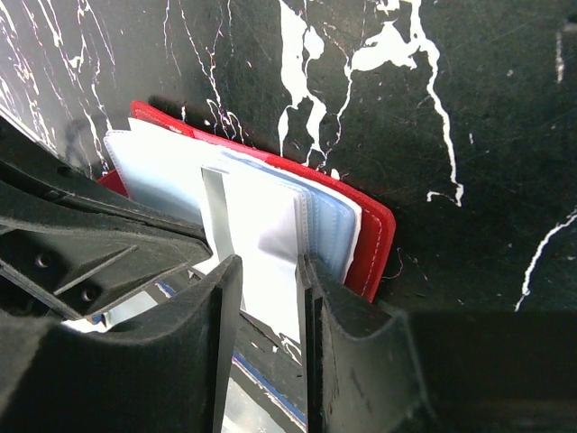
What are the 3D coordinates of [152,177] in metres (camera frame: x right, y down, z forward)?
(-0.071, -0.022, 0.184)

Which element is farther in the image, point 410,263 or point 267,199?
point 267,199

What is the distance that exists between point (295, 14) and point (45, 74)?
0.272 metres

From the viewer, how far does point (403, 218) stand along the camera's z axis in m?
0.116

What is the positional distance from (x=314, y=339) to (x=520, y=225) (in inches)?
2.43

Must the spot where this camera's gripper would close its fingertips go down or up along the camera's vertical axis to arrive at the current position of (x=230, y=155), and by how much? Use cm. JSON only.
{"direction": "up", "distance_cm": 4.4}

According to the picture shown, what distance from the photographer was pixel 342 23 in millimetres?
98

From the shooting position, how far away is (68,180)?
0.567 ft

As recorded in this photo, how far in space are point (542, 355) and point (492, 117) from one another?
69 millimetres

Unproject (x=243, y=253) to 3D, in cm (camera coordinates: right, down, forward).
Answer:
(-2.2, 1.6, 17.5)

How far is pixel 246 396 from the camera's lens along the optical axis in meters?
0.343

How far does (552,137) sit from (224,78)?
113mm

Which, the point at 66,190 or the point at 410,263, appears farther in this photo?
the point at 66,190

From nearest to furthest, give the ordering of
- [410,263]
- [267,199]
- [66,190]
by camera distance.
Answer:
1. [410,263]
2. [267,199]
3. [66,190]

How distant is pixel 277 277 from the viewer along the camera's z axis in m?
0.167

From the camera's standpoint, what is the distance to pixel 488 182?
0.303 feet

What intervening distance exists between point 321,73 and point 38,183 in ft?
0.463

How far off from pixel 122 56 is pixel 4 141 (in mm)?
71

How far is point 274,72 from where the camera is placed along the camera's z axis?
0.404 ft

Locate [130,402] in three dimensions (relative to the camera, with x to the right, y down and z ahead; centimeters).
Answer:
(-2.2, 2.5, 4.8)

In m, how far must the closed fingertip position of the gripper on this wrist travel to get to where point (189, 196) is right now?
0.059

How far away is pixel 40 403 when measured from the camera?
3.0cm

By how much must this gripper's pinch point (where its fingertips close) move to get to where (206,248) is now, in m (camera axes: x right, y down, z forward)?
(-0.033, -0.002, 0.028)

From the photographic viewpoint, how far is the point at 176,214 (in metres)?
0.193

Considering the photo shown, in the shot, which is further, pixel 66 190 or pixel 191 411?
pixel 66 190

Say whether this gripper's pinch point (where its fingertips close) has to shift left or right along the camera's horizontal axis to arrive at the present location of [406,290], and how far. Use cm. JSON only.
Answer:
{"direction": "right", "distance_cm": 5.1}

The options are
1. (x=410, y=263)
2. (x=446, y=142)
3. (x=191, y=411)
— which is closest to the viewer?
(x=191, y=411)
